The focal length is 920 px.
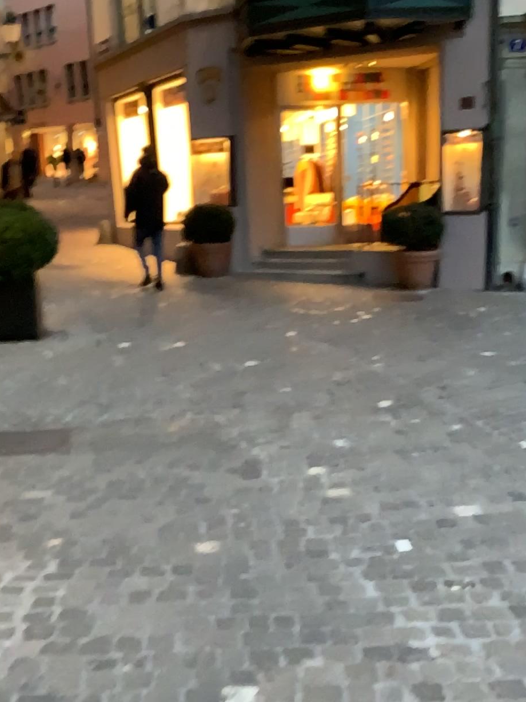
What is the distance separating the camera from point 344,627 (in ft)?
8.86

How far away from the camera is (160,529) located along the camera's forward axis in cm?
349

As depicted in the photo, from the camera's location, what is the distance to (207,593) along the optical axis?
2.94 m

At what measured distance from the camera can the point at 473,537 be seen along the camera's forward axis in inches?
133

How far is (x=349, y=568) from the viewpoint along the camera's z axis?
10.3ft

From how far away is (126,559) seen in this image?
3.21 meters

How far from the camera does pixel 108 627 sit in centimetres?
271

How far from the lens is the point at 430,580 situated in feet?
9.91
